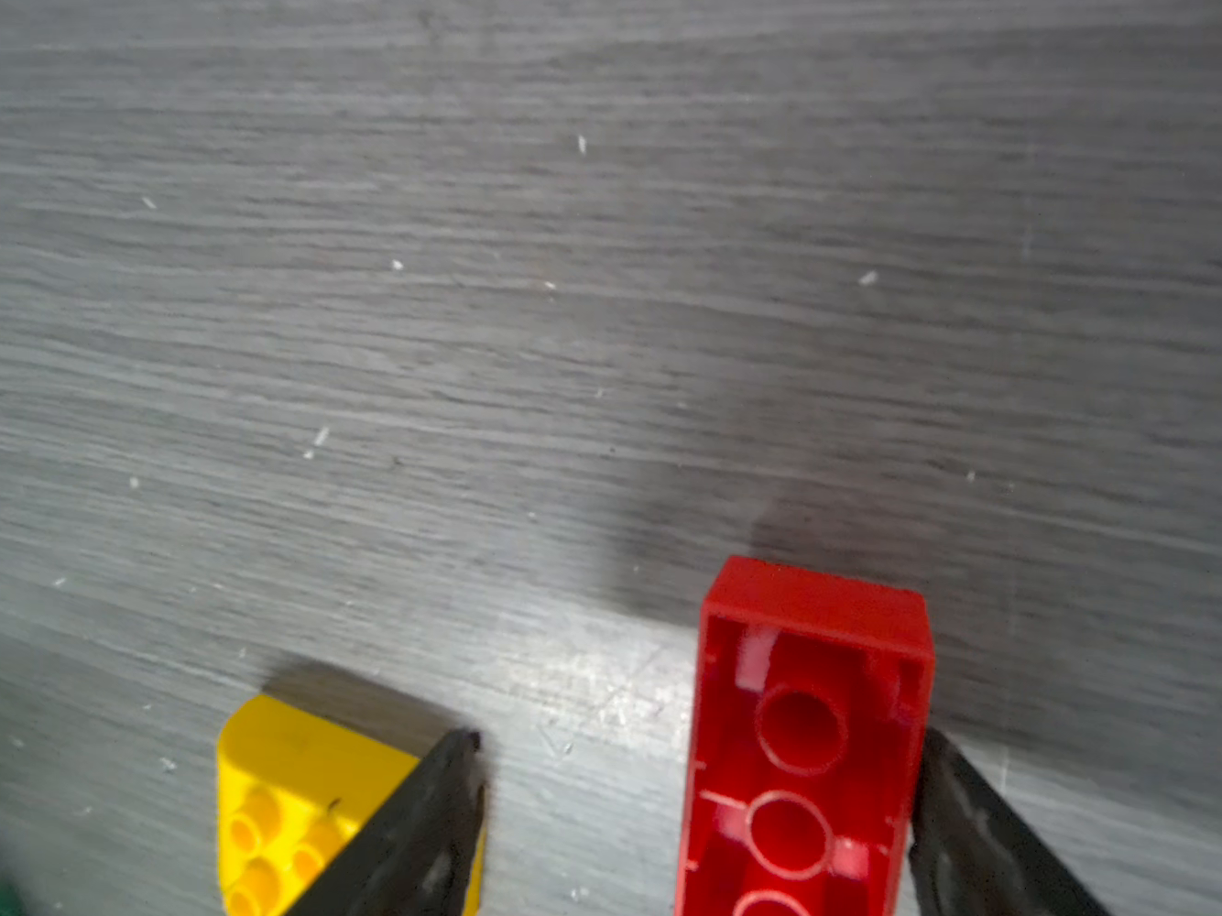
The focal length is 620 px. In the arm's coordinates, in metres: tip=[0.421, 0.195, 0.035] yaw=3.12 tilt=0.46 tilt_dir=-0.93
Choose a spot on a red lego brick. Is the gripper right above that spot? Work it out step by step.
Red lego brick: at (816, 648)
Going straight down, the gripper lands at: (706, 758)
Offset right in the picture ≈ 0.016 m
Offset up in the picture ≈ 0.017 m
Picture right, in the arm's axes = (cos(yaw), sin(yaw)) = (cos(3.12), sin(3.12)) = (-1.000, 0.022)
Picture up, in the arm's axes = (-sin(yaw), cos(yaw)) = (-0.022, -1.000)
Move = offset right × picture right + offset up × picture up = 0.016 × (-1.000, 0.022) + 0.017 × (-0.022, -1.000) = (-0.016, -0.017) m
Goal = tip + move = (0.421, 0.195) + (-0.016, -0.017) = (0.405, 0.178) m
Length of the move = √((-0.016)² + (-0.017)²) = 0.023 m
Lined up (within 0.02 m)? 0.023 ≥ 0.02, so no
